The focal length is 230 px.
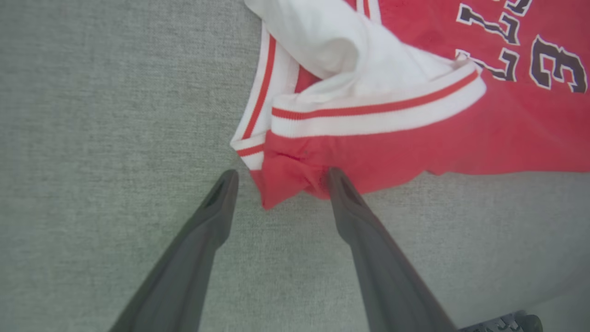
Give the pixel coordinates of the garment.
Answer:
(461, 138)

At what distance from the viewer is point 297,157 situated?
11.4 centimetres

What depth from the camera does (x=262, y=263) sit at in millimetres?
127

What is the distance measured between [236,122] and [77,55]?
82mm

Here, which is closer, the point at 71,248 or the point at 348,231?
the point at 348,231

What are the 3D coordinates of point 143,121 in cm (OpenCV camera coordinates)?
(-7.4, -1.9, 11.0)

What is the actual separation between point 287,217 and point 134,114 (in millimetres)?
95

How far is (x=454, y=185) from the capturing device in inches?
6.08

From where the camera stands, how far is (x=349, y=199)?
0.086 m

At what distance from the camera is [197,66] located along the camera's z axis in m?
0.116

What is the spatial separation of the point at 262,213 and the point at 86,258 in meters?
0.088

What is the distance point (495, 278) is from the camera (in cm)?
17.6

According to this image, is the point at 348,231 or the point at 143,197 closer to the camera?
the point at 348,231

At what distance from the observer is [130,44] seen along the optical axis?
0.360 feet

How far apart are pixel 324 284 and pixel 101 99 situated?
15.7 cm

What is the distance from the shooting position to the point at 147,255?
11.3cm

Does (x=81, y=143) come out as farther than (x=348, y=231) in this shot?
Yes

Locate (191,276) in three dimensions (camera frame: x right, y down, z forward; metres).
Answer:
(-0.029, 0.033, 0.062)
